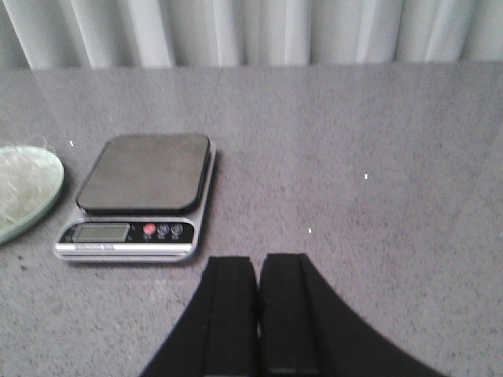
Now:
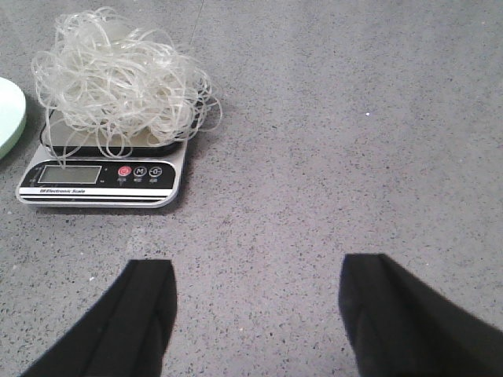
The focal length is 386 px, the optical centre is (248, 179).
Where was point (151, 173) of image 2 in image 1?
[173, 231]
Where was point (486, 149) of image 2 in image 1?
[475, 207]
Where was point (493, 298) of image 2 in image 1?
[487, 343]
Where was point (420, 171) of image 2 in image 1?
[416, 227]
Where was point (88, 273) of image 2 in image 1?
[114, 322]
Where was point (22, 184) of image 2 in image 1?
[59, 241]
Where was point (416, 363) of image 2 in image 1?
on the gripper
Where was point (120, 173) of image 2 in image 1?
[146, 232]
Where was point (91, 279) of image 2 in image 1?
[117, 326]
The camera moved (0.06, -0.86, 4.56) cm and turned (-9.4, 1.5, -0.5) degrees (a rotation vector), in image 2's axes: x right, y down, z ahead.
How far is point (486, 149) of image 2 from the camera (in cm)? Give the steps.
In image 1: (475, 207)
Lens distortion: small
Corrected for the turn = (475, 207) rotated by (9.4, -1.5, 0.5) degrees = (462, 145)
Parallax in x = 462 - 486 = -24 px
Pixels from centre = 462 - 248 = 214 px
Depth = (focal length * move right - pixels from centre * move ahead) / parallax = (386 * 0.06 - 214 * 4.56) / (-24) = (23.16 - 975.84) / (-24) = -952.68 / (-24) = 39.7 cm
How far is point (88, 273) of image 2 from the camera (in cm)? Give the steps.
In image 1: (114, 322)
Lens distortion: small
Corrected for the turn = (114, 322) rotated by (9.4, -1.5, 0.5) degrees = (108, 253)
Parallax in x = 108 - 88 = 20 px
Pixels from centre = 108 - 248 = -140 px
Depth = (focal length * move right - pixels from centre * move ahead) / parallax = (386 * 0.06 - (-140) * 4.56) / 20 = (23.16 - (-638.4)) / 20 = 661.56 / 20 = 33.1 cm
